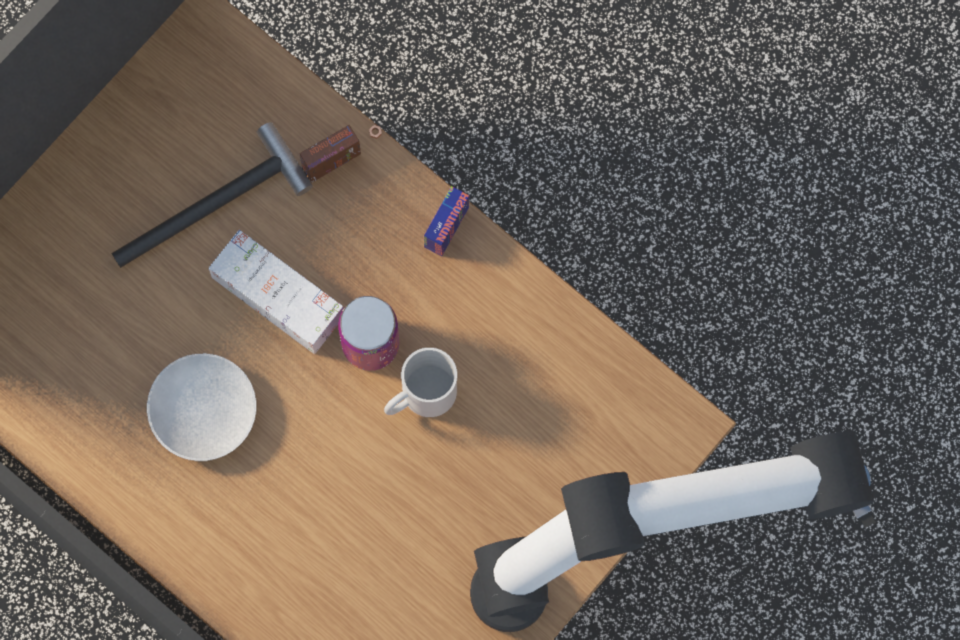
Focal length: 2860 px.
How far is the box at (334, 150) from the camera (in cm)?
403.2
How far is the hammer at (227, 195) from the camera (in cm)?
403.2
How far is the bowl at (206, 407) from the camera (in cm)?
397.2
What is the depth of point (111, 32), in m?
3.958
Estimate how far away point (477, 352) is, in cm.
402.3
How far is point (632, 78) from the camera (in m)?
4.979
